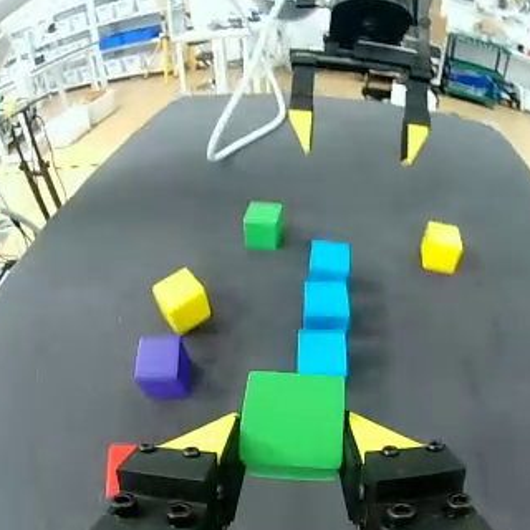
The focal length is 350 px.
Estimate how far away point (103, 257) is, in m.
0.307
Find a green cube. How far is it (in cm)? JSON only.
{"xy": [292, 423], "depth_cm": 9.1}
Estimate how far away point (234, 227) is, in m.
0.338
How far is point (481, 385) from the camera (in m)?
0.230
